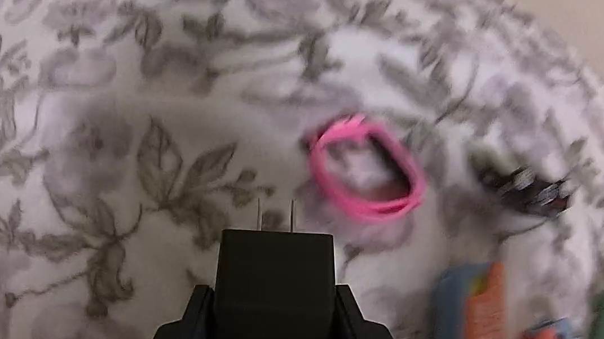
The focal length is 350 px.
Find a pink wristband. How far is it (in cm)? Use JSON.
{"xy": [356, 128], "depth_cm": 18.2}
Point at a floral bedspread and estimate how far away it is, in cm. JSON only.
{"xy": [39, 171], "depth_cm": 18.0}
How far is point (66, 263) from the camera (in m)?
0.165
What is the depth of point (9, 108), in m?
0.191
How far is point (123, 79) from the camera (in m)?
0.203
